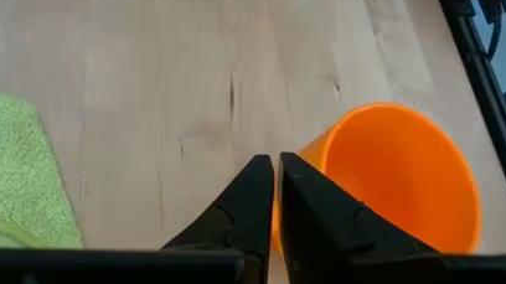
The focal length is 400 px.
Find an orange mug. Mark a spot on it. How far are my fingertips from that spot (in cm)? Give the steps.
Where the fingertips would meet: pixel (275, 172), depth ≈ 11.0 cm
Orange mug: pixel (397, 177), depth ≈ 23.4 cm
Ahead = object depth - fingertip depth = 23.4 - 11.0 = 12.4 cm
Right of the fingertips ≈ 8.3 cm
Down from the fingertips ≈ 2.5 cm
Straight-line distance = sqrt(ahead^2 + right^2 + down^2) = sqrt(12.4^2 + 8.3^2 + 2.5^2) = 15.1 cm
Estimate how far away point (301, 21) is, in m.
0.331
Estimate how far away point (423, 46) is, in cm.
36.1
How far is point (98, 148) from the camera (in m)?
0.240
